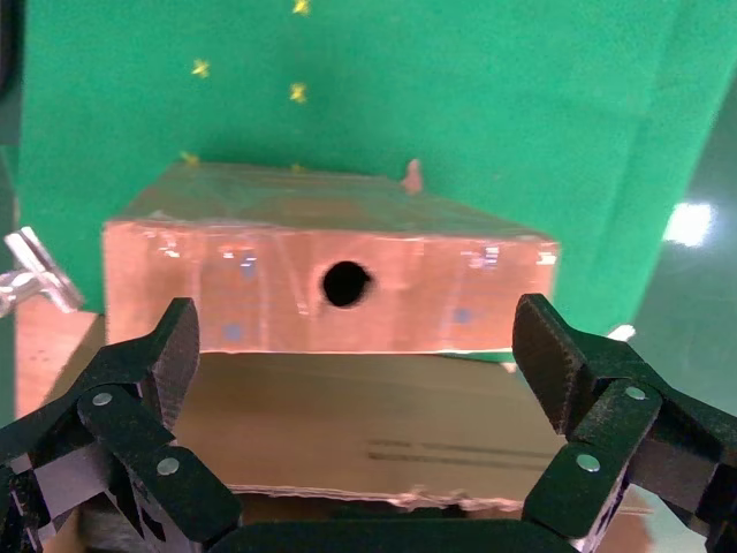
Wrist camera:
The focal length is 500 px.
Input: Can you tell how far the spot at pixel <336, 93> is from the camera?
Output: Close to 38.4 cm.
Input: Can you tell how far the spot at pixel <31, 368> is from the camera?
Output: Close to 39.5 cm.
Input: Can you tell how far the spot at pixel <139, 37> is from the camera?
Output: Close to 34.8 cm.
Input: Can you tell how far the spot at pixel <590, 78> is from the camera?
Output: Close to 41.9 cm.
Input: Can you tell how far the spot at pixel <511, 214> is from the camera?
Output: Close to 43.8 cm.
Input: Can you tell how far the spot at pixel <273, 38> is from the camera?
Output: Close to 36.6 cm.
